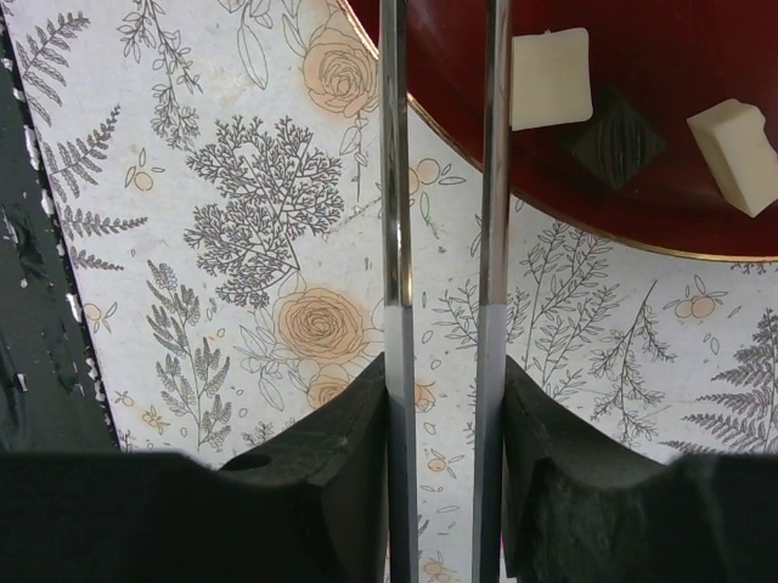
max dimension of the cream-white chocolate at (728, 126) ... 37 millimeters
